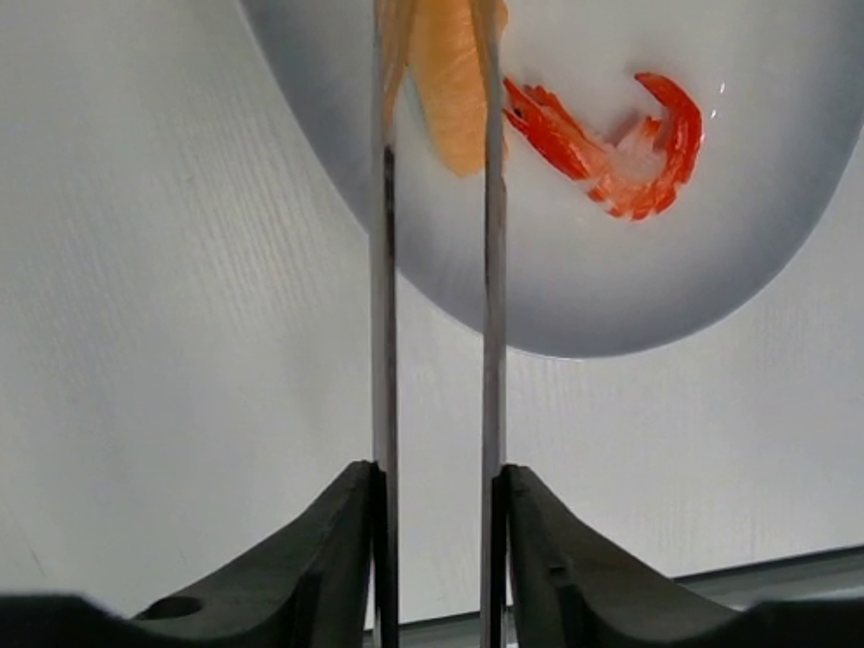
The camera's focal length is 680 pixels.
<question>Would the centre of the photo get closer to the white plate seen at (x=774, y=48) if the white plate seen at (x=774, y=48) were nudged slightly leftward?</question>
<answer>Yes</answer>
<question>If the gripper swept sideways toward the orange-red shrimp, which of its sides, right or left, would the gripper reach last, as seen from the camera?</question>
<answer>Right</answer>
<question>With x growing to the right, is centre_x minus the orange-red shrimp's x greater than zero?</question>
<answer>No</answer>
